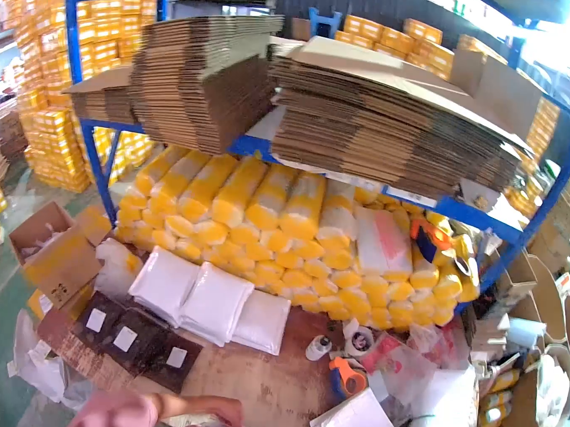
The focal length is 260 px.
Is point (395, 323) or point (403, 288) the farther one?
point (395, 323)

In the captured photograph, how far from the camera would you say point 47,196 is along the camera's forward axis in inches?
77.78

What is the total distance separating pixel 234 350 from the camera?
747 millimetres

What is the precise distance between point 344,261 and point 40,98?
275.1 centimetres

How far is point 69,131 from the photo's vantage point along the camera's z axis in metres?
1.564

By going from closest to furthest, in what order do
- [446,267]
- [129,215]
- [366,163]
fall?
[366,163] → [446,267] → [129,215]

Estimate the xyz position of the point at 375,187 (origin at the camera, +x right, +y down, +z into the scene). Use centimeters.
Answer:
(20.5, -5.8, 55.4)

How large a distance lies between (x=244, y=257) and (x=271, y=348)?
31.2 cm

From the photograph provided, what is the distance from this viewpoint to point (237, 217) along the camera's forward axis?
674 millimetres

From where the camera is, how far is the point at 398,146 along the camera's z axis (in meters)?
0.400

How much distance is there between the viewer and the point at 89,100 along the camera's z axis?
1.713 ft

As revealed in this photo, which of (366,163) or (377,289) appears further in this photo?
(377,289)

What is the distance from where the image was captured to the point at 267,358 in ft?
2.448

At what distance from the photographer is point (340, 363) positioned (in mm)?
728

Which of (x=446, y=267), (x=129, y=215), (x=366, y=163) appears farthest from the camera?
(x=129, y=215)

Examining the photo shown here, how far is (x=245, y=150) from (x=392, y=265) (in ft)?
1.626

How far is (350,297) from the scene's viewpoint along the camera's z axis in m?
0.801

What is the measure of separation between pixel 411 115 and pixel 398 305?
0.629 m

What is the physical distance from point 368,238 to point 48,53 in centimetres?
500.6

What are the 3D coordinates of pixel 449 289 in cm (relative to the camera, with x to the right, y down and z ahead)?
(51.4, 23.0, 65.3)

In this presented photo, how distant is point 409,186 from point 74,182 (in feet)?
8.690

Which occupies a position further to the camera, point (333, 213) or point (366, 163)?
point (333, 213)

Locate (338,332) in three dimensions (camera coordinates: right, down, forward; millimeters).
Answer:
(202, 422, 843)
